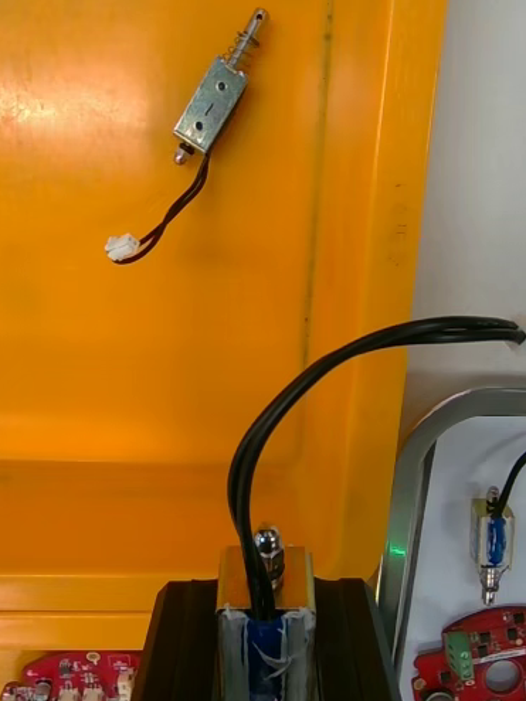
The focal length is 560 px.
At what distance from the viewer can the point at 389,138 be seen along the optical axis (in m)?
0.147

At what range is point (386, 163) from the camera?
149mm

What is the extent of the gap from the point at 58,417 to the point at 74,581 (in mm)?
74

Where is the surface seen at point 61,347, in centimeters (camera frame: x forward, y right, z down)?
(22.7, -8.2, -0.1)

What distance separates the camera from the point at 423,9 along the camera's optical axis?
0.138 m

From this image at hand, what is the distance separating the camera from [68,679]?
258mm

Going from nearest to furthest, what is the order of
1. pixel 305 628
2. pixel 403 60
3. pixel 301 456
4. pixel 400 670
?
pixel 305 628 → pixel 403 60 → pixel 301 456 → pixel 400 670

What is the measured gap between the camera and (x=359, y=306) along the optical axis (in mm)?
161

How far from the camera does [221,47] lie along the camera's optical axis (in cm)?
19.7

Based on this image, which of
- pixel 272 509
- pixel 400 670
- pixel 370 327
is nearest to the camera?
pixel 370 327

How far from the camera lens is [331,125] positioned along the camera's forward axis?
202mm

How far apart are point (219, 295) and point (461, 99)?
0.120 meters

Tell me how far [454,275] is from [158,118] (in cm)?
13.2

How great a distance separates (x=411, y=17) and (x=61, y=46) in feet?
0.411

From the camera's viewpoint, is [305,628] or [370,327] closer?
[305,628]

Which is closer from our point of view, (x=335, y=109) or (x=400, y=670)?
(x=335, y=109)

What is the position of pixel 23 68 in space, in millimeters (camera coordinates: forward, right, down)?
(195, -86, -101)

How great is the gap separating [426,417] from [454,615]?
0.417 feet

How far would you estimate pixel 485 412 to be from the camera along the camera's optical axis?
0.215m

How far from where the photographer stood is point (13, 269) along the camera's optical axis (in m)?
0.216

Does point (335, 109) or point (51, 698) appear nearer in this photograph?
point (335, 109)

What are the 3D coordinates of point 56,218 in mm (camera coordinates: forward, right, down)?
(212, -79, -50)

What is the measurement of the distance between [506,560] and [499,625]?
4.9 cm
